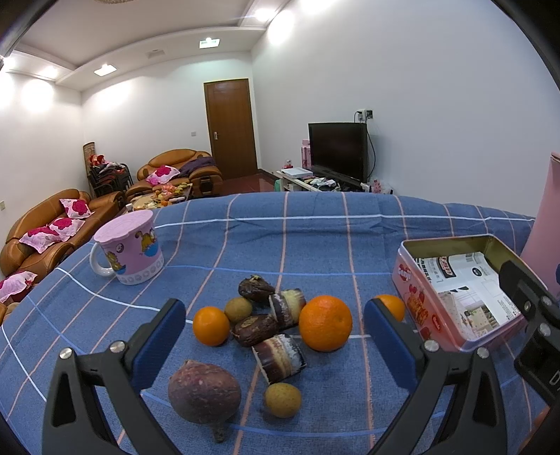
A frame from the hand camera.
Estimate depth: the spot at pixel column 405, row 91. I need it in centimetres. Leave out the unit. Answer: 101.9
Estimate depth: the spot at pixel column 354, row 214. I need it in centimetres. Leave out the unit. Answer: 30.1
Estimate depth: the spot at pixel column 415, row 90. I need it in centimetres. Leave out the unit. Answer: 94.5
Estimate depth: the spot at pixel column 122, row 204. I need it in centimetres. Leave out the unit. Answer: 268.3
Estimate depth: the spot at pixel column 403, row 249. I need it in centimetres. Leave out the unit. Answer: 21.1
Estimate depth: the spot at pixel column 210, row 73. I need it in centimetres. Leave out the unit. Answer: 329.6
